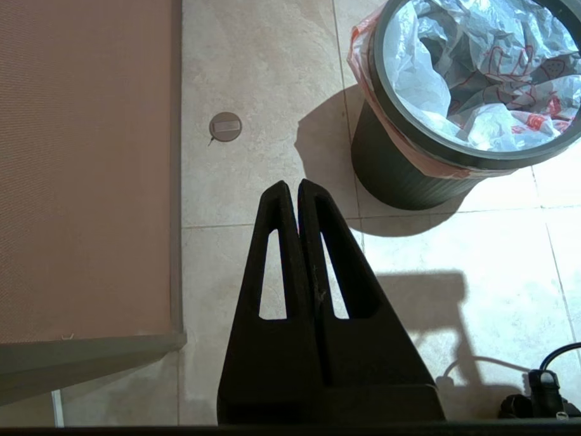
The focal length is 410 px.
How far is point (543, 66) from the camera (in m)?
0.483
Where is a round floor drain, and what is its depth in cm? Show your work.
Location: (224, 125)
Endpoints: (209, 127), (241, 127)
Span in the image = 241 - 209 = 32 px
Physical span: about 5.8 cm
Depth = focal length * physical span / span in the image = 410 * 5.8 / 32 = 74.3 cm
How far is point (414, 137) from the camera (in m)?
0.423
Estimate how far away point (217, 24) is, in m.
0.810
